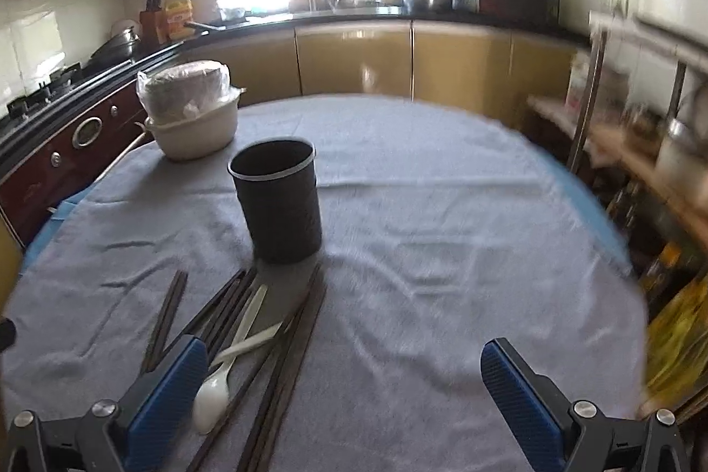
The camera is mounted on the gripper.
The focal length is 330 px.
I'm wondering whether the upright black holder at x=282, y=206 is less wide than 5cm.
no
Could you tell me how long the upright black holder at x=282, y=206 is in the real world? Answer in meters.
~0.127m
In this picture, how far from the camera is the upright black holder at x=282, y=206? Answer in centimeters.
~28.5cm
